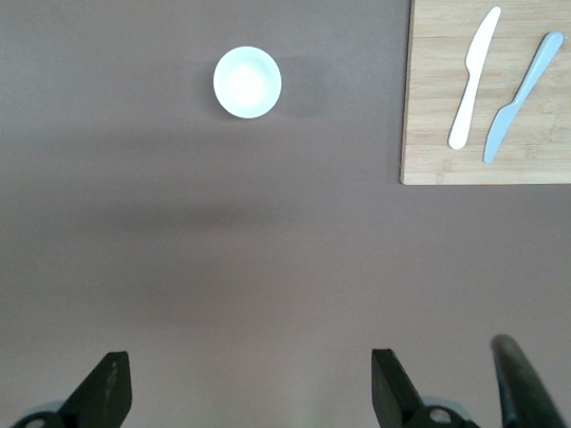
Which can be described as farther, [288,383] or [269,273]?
[288,383]

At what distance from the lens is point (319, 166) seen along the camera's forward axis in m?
0.559

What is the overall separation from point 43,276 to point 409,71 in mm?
592

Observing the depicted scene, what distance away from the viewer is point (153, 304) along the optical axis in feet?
2.020

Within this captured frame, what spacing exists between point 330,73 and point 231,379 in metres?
0.487

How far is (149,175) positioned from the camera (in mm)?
560

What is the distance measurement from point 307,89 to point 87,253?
39.2 cm

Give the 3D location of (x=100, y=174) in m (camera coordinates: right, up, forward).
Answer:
(-0.256, 0.054, 0.559)

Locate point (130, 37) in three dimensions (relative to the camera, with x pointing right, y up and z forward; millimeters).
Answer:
(-197, 225, 510)

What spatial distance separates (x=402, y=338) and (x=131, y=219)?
1.451 ft

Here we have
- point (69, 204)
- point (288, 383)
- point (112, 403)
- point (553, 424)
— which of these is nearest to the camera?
point (553, 424)

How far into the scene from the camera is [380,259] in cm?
59.6

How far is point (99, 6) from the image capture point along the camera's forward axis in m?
0.499

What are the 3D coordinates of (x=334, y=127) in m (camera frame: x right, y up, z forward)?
(0.065, 0.115, 0.544)

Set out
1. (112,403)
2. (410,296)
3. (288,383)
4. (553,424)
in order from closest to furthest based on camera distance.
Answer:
(553,424) → (112,403) → (410,296) → (288,383)

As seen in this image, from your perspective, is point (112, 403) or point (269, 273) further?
point (269, 273)

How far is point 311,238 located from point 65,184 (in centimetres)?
35.4

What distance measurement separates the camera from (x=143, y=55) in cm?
51.6

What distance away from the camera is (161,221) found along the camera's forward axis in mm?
579

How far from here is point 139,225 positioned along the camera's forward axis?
0.580m

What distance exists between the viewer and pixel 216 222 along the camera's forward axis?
58.0 cm

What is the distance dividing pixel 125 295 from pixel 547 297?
0.631 metres
